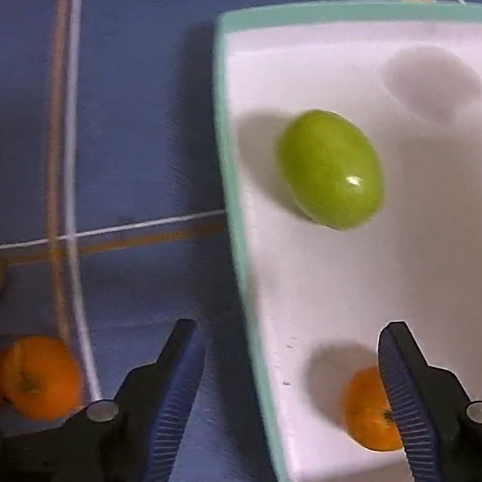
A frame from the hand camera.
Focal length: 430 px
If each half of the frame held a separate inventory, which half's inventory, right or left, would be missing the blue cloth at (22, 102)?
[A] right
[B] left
A
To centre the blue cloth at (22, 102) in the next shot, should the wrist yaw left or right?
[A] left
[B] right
A
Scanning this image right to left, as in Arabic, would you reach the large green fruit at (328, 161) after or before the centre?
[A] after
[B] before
B
